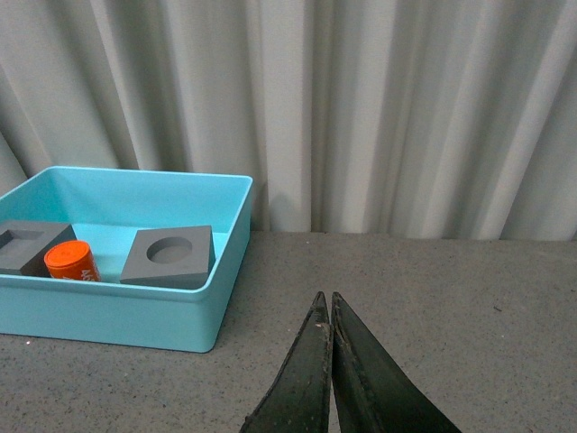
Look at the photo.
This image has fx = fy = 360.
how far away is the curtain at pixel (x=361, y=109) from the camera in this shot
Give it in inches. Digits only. 19.1
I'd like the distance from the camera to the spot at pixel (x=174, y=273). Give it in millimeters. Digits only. 368
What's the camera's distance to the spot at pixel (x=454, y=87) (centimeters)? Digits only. 46.0
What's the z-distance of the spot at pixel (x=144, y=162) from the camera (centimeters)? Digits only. 52.9
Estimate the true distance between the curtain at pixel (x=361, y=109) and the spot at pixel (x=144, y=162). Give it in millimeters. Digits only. 322
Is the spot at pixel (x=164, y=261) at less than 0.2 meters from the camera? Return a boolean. False
